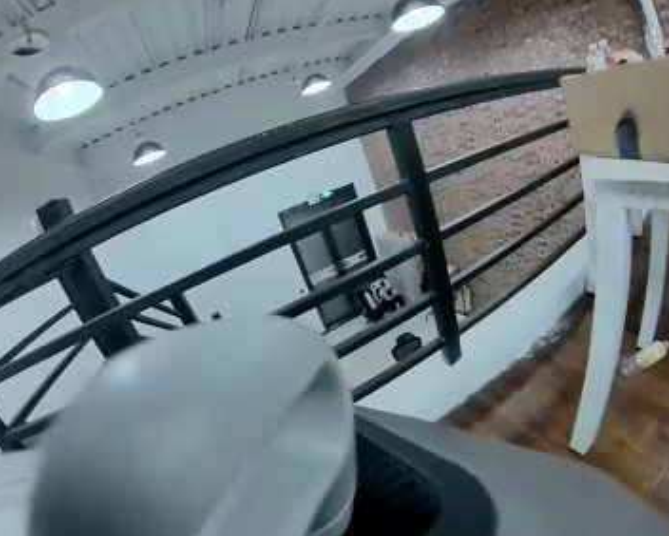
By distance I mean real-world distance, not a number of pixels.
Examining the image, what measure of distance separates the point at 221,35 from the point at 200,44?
0.30 meters

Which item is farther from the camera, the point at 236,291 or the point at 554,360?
the point at 236,291

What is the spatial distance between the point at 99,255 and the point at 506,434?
18.990ft

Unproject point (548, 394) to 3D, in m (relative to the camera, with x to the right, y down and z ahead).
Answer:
(0.715, 0.422, 0.803)

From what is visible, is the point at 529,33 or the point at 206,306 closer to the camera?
the point at 529,33

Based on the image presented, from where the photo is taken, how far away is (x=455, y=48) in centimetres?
316.9

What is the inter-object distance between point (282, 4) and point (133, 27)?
1.81 meters

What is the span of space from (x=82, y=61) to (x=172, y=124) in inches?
100.46

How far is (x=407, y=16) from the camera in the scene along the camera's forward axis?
79.20 inches

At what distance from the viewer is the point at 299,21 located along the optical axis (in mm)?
3369

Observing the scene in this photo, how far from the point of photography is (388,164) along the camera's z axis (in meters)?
5.82

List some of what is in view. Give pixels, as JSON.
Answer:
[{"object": "long pale grey handle", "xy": [191, 516]}]

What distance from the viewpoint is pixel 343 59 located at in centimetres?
539.7

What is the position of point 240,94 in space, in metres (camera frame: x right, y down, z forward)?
(-1.791, -3.373, 4.865)

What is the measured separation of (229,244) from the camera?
17.473 feet

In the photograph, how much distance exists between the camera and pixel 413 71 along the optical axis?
4.00 meters

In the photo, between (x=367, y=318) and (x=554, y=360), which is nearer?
(x=554, y=360)

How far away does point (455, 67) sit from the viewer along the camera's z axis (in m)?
3.34
